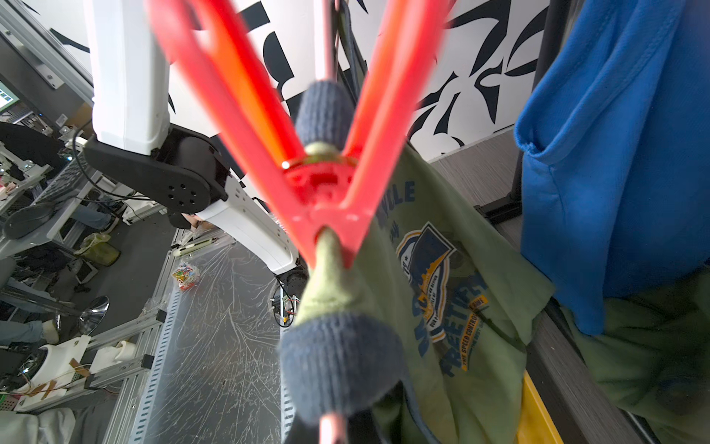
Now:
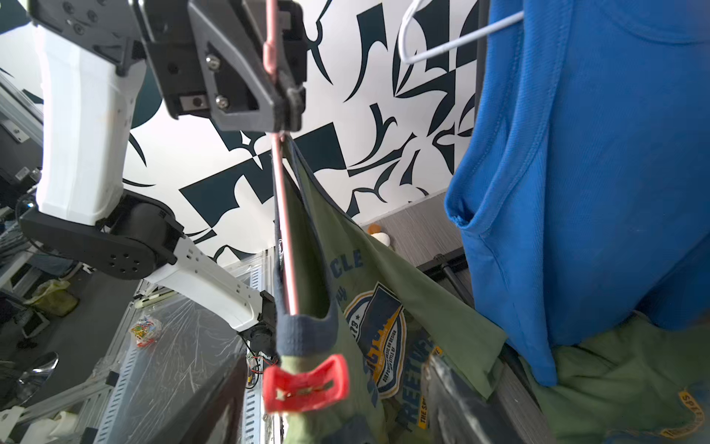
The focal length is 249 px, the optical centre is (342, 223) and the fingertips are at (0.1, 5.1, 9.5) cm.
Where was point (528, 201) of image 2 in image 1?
[623, 122]
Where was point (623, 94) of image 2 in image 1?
out of view
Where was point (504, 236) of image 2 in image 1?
[577, 170]
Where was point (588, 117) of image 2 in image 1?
out of view
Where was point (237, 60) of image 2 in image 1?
out of view
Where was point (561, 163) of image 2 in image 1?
[679, 70]
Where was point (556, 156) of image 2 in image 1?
[675, 61]
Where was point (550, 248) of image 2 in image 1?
[630, 185]
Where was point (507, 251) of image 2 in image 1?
[577, 189]
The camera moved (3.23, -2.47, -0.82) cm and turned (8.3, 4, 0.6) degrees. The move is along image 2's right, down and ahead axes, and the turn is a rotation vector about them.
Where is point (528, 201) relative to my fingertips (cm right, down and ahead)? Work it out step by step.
In image 1: (623, 122)
Lens distortion: small
Corrected for the turn = (623, 122) rotated by (-8.3, -4, -0.6) degrees = (575, 165)
Parallax in x = 575 - 528 = 47 px
Pixels from centre = 575 - 342 = 233 px
Depth = (focal length * move right - pixels from centre * move ahead) / parallax = (249 * 3.23 - 233 * (-0.82)) / 47 = (804.27 - (-191.06)) / 47 = 995.33 / 47 = 21.2 cm
Right of the camera ≈ 16.0 cm
Down from the camera ≈ -1.8 cm
Offset = (right, down, depth) - fingertips = (16.0, -1.8, 21.2) - (0.1, 5.1, 9.5) = (15.9, -6.9, 11.7) cm
If I closed now, would that point be between the fingertips? no
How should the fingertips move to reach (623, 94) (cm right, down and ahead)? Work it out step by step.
In image 1: out of view, so can't triangulate
Depth ≈ 15.9 cm
Right of the camera ≈ 18.0 cm
Down from the camera ≈ -7.7 cm
Offset = (right, down, depth) - fingertips = (18.0, -7.7, 15.9) - (0.1, 5.1, 9.5) = (17.9, -12.8, 6.4) cm
If I closed now, would that point be between the fingertips? no
